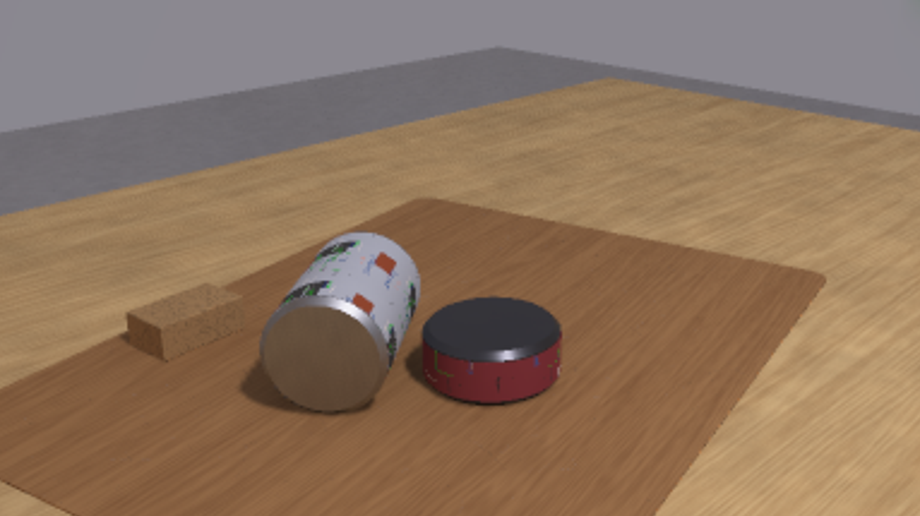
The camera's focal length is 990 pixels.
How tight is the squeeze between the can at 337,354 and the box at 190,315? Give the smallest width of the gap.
5.0 centimeters

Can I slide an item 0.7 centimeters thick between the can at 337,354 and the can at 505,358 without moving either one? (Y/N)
Y

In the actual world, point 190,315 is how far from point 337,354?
14.1 centimeters

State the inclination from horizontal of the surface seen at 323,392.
90 degrees

